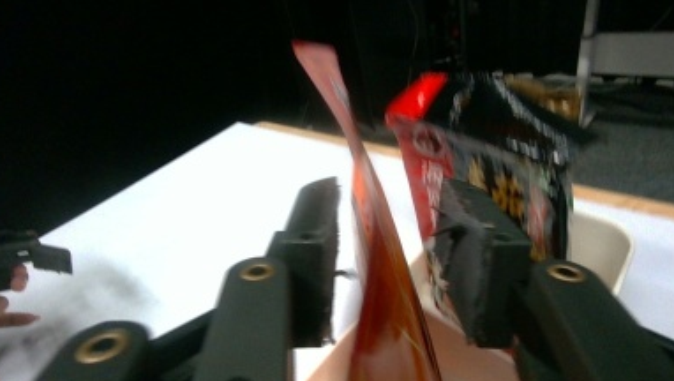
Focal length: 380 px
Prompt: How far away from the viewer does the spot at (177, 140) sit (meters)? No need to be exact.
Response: about 1.4 m

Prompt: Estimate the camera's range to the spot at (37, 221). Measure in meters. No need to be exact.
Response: about 1.1 m

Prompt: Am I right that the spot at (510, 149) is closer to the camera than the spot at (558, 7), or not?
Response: yes

